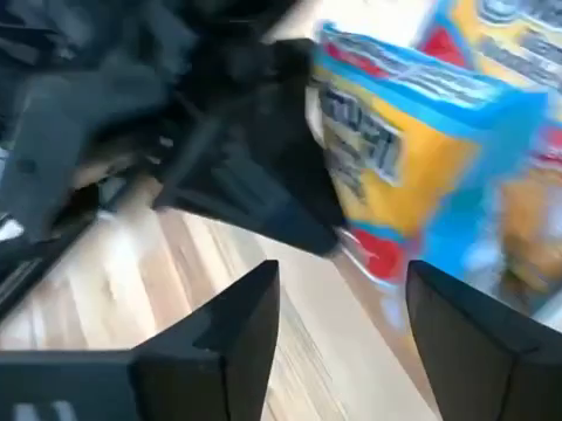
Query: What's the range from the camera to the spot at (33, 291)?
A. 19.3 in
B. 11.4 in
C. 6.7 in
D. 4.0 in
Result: A.
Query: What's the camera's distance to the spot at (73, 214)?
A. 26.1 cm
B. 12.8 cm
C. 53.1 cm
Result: B.
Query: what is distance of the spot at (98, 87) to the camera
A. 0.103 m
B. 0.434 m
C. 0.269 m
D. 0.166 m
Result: A.
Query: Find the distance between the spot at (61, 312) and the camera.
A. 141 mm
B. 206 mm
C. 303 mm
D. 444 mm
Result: D.
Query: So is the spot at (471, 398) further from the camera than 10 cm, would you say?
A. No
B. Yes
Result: A.
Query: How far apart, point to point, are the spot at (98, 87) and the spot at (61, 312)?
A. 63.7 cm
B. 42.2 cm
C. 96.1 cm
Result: B.
